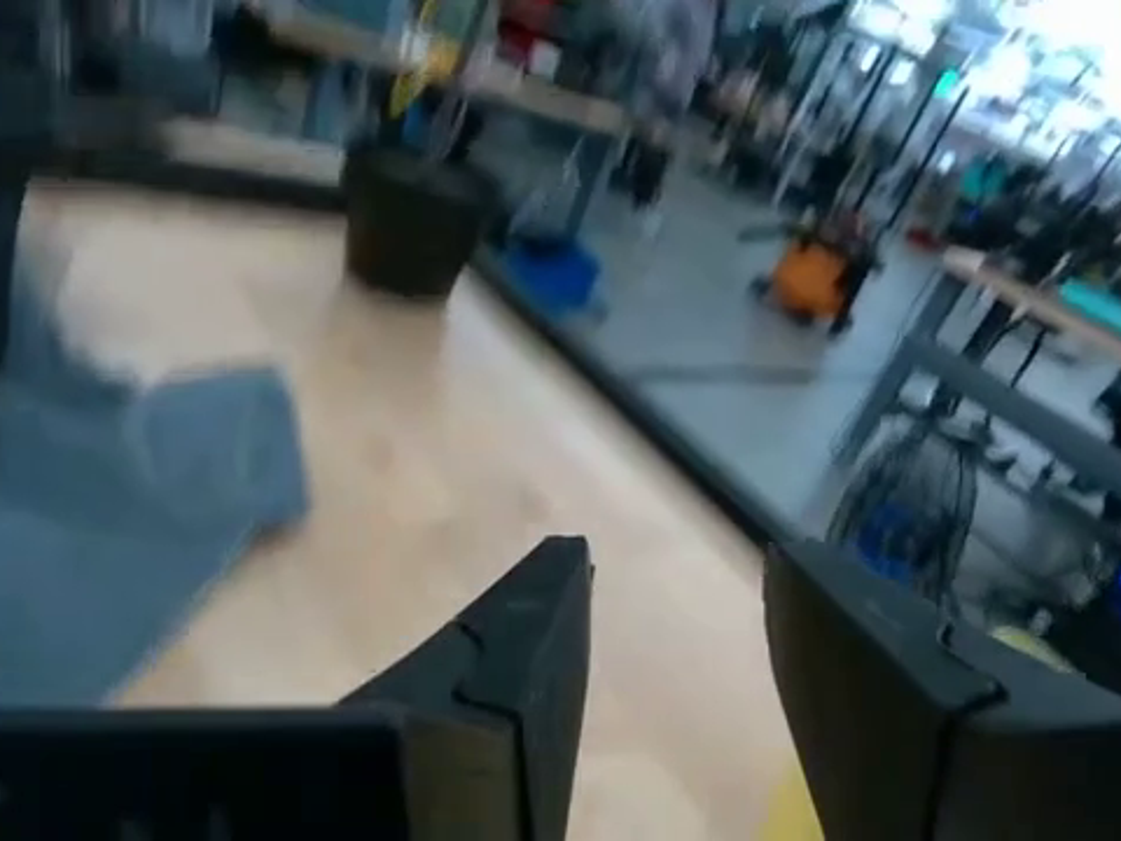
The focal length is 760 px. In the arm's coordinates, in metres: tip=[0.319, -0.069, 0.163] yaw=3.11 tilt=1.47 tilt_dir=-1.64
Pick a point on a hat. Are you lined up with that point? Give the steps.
Hat: at (87, 468)
Going straight down, the gripper lands: below the picture
Offset right in the picture ≈ -0.150 m
Offset up in the picture ≈ 0.122 m
Picture right, in the arm's axes = (cos(yaw), sin(yaw)) = (cos(3.11), sin(3.11)) = (-1.000, 0.032)
Picture up, in the arm's axes = (-sin(yaw), cos(yaw)) = (-0.032, -1.000)
Move = offset right × picture right + offset up × picture up = -0.150 × (-1.000, 0.032) + 0.122 × (-0.032, -1.000) = (0.146, -0.127) m
New position = tip + move = (0.319, -0.069) + (0.146, -0.127) = (0.465, -0.196) m
Distance to move = √(0.146² + (-0.127)²) = 0.194 m
Lined up (within 0.02 m)? 0.194 ≥ 0.02, so no
